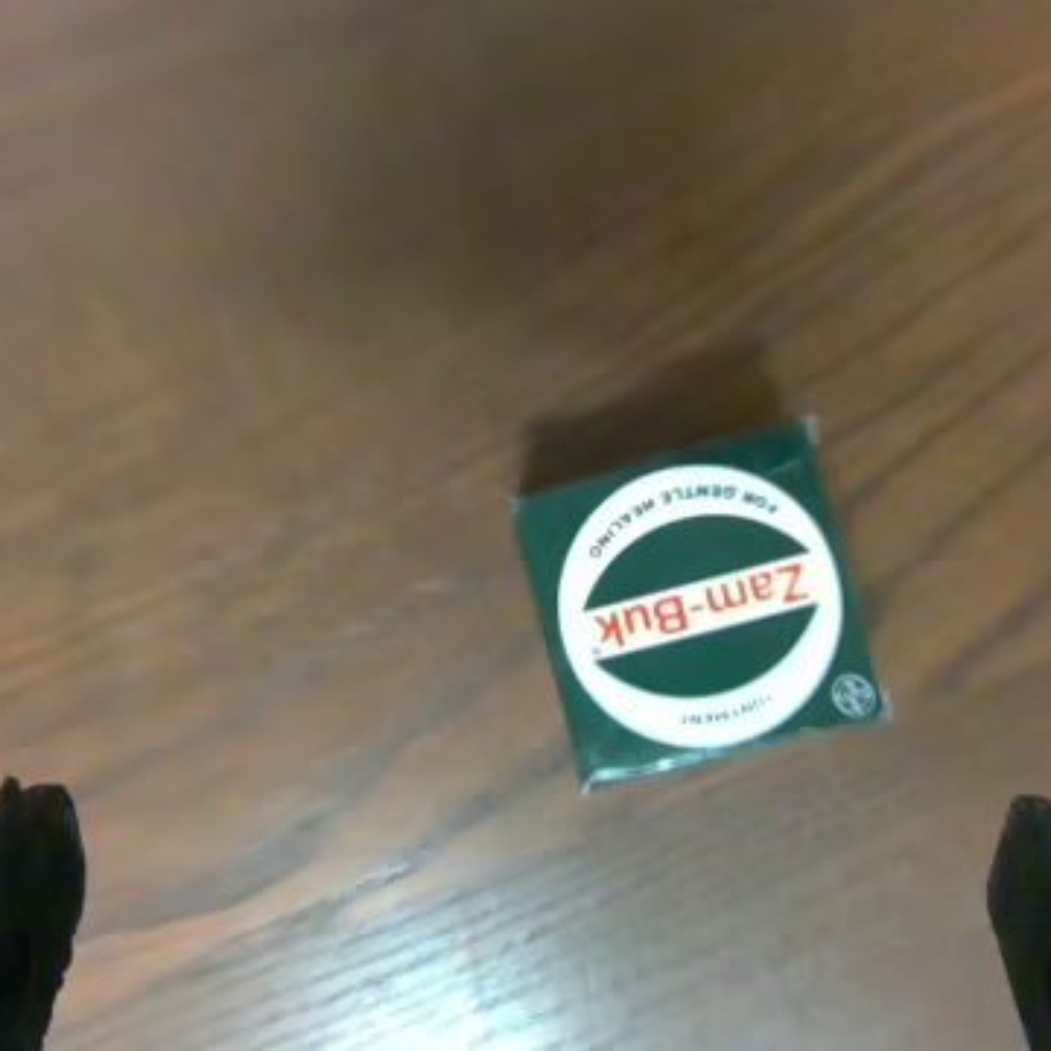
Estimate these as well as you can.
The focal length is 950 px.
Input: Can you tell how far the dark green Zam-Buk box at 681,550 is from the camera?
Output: around 18.6 centimeters
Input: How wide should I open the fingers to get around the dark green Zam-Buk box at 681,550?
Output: around 6.0 centimeters
